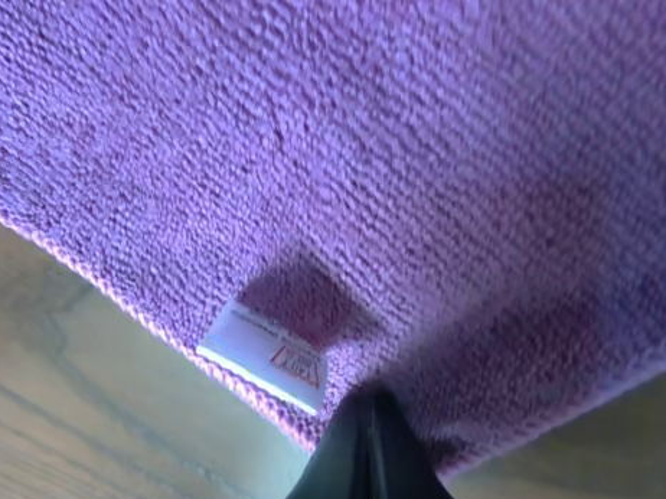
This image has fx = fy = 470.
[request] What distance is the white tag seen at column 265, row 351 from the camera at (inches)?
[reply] Maybe 4 inches.
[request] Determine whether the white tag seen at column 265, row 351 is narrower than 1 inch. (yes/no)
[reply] yes
